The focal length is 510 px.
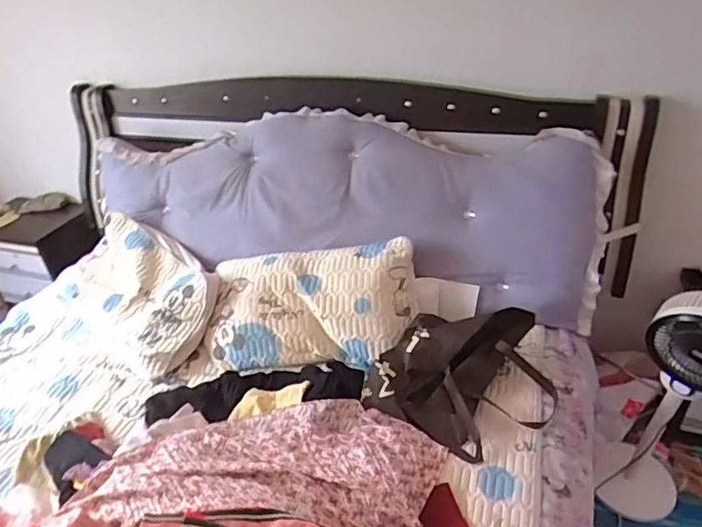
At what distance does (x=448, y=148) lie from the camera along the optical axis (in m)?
1.50

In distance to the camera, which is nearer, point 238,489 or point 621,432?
point 238,489

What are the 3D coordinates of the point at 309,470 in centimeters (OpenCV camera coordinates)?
(-8.6, 42.9, 106.3)

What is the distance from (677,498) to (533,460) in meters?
0.65

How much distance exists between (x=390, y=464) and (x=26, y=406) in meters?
0.99

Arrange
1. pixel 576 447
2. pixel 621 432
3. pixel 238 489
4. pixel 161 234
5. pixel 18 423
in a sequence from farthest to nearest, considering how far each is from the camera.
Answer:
pixel 161 234, pixel 621 432, pixel 18 423, pixel 576 447, pixel 238 489

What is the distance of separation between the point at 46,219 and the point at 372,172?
1.55 m

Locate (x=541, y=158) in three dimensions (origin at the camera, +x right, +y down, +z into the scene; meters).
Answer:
(0.504, -0.279, 1.363)

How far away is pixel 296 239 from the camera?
1.62 m

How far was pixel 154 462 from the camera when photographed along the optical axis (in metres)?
1.03

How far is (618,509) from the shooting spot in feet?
4.68

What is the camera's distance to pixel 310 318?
1420mm

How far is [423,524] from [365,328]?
50.2 centimetres

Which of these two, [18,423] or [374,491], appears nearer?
[374,491]

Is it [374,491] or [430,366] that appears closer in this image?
[374,491]

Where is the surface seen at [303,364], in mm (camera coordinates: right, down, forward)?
(-130, 277, 1406)

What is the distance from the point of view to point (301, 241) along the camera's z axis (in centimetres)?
162.0

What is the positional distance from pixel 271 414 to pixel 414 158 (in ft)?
2.69

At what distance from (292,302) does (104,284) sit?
689 millimetres

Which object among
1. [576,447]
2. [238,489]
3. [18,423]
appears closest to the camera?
[238,489]

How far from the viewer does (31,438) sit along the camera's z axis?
4.099 feet

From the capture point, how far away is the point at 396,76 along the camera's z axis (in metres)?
1.60

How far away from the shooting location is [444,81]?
1549mm
